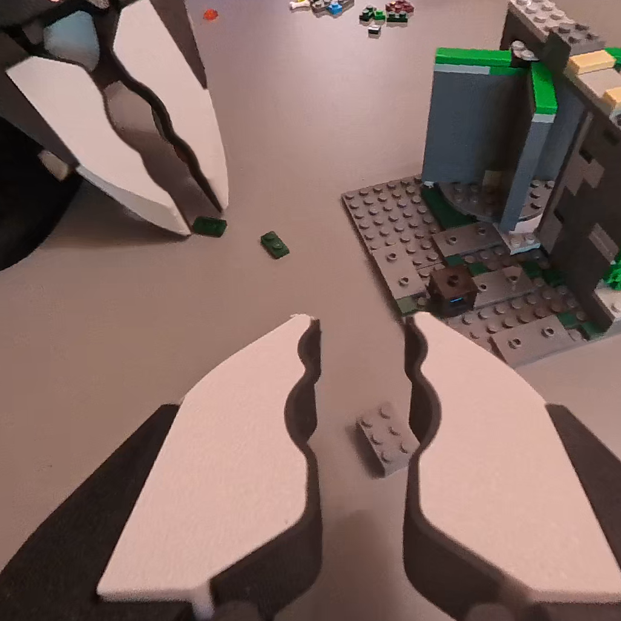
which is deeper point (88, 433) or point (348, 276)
Point (348, 276)
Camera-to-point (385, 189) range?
27.3 cm
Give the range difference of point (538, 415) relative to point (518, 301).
-13.0 cm
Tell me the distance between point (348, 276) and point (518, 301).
8.2 cm
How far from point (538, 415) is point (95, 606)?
7.6 cm
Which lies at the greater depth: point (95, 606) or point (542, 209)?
Point (542, 209)
